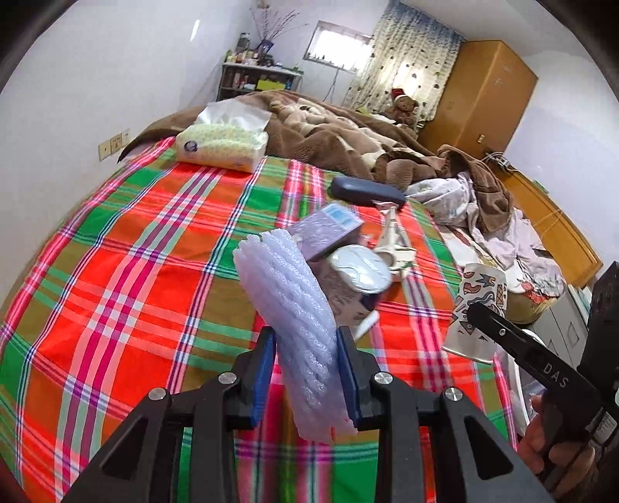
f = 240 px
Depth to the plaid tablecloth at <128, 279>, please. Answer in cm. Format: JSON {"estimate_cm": 16.3}
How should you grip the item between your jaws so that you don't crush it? Gently, with light pressure
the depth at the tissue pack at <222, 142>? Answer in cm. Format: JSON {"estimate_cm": 30.0}
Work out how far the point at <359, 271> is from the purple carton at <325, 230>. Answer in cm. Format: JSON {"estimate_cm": 4.4}
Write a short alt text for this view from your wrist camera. A robot gripper works above a bright plaid cloth scattered with small household items in a bedroom.
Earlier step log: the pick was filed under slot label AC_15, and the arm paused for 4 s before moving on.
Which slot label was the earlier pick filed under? AC_15
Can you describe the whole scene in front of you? A red and green plaid cloth is spread out in front of the gripper, with a soft tissue pack, a dark case, a small box, a round container and other small items on it. Behind it are a rumpled brown blanket and a teddy bear. Further back are a small window, a patterned curtain, a shelf with items on it and a wooden cabinet.
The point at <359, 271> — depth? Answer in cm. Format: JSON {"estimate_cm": 16.7}
